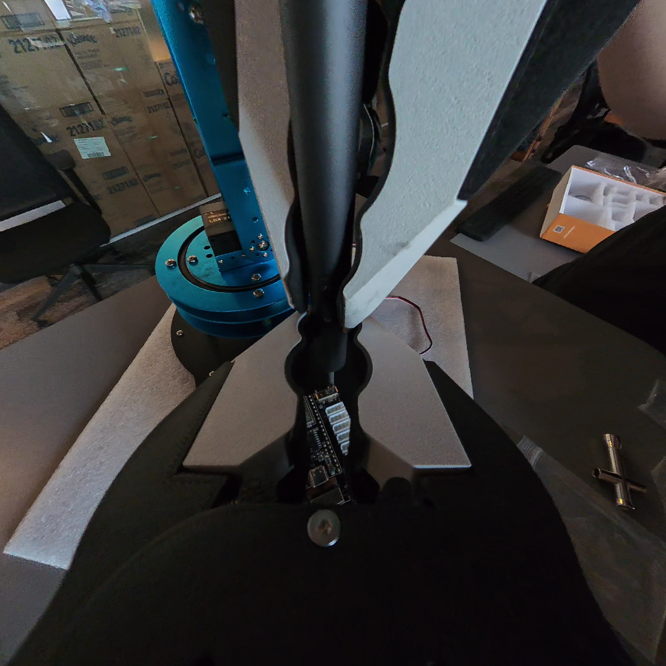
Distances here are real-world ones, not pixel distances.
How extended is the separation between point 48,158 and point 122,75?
808mm

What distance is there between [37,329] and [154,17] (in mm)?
1879

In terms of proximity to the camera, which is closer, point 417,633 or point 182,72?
point 417,633

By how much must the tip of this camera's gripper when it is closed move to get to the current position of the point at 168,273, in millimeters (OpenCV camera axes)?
(-110, -26, 35)

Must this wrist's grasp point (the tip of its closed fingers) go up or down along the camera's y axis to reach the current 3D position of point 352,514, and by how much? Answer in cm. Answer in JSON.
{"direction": "down", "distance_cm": 4.8}

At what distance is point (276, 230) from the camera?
0.308ft

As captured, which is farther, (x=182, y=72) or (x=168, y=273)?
(x=168, y=273)

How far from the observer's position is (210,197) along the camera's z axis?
7.847 feet

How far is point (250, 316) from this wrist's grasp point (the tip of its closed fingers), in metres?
0.055

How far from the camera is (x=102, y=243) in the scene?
4.541 ft

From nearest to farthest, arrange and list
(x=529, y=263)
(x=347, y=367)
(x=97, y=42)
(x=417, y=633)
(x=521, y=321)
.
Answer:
(x=417, y=633) → (x=347, y=367) → (x=521, y=321) → (x=529, y=263) → (x=97, y=42)

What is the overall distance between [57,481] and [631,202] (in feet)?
4.601

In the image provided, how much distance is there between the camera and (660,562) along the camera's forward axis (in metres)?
0.161

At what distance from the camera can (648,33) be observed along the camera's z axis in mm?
184

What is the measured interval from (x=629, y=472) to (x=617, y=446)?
1.7cm

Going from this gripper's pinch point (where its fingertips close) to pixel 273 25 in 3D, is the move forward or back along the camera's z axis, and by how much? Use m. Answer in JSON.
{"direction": "back", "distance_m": 0.088}

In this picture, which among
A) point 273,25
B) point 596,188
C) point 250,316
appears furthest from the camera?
point 596,188

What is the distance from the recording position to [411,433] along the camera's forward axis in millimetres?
71

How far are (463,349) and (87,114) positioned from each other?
2.417m

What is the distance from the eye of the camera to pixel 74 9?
1378 mm

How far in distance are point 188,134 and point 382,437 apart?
8.680 feet

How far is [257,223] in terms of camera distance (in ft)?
0.544

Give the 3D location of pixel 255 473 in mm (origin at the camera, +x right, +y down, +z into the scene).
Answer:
(-18, 33, 65)

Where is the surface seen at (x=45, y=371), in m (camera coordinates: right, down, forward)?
(-0.242, 0.033, 0.235)

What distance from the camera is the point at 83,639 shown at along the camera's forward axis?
39 millimetres

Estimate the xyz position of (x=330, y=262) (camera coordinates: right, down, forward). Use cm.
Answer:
(-0.1, -2.4, 9.3)
